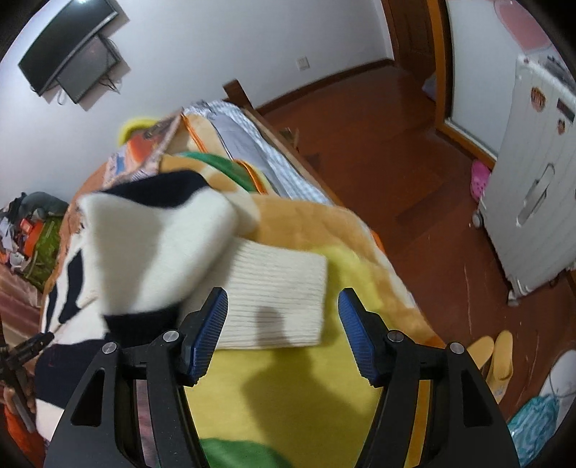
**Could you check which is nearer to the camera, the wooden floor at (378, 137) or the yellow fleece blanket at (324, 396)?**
The yellow fleece blanket.

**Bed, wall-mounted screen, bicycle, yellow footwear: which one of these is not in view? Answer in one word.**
Bicycle

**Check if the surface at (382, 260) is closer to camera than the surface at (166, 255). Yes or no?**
No.

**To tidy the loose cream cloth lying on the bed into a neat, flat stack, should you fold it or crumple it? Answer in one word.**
Fold

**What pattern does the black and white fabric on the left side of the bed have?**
It has irregular black patches on a white background, like a cow print.

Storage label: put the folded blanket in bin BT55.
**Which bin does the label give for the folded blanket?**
The label says the folded blanket goes in bin BT55.

